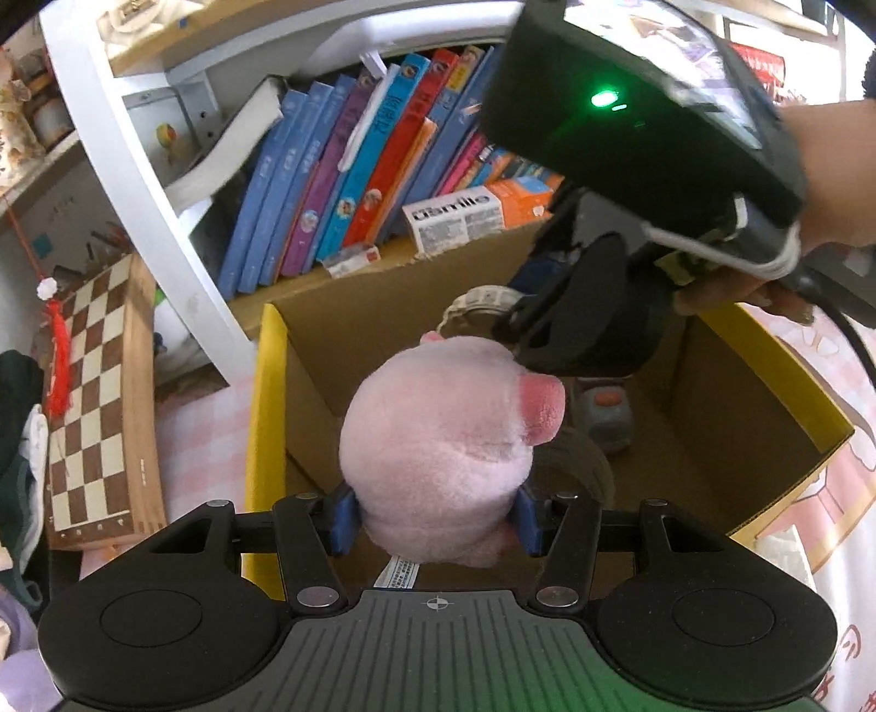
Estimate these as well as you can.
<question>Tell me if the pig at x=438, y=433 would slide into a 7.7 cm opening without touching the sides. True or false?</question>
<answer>True</answer>
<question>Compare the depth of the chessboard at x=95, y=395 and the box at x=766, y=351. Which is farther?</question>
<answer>The chessboard</answer>
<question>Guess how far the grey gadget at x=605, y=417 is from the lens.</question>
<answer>22.4 cm</answer>
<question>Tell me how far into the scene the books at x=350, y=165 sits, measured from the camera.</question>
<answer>34.5 cm</answer>
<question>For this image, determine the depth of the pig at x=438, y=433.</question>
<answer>10.7 cm</answer>
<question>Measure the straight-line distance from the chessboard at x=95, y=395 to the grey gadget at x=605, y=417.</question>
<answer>39.6 cm</answer>
